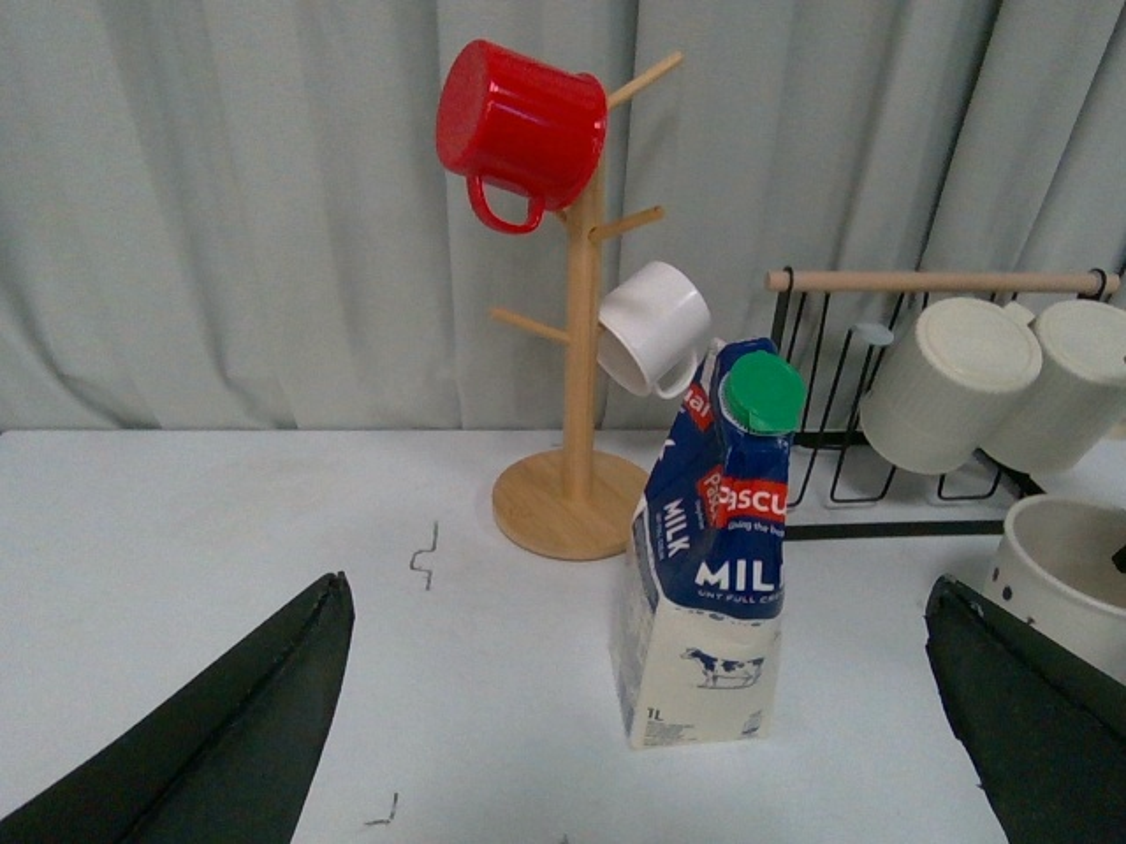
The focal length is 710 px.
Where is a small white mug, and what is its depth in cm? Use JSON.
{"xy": [1077, 396], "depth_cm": 43.1}
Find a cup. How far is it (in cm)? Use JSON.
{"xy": [655, 317], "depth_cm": 46.2}
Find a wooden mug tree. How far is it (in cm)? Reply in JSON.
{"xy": [565, 502], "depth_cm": 52.6}
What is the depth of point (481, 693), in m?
0.395
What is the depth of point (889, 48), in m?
0.459
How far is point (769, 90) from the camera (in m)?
0.458
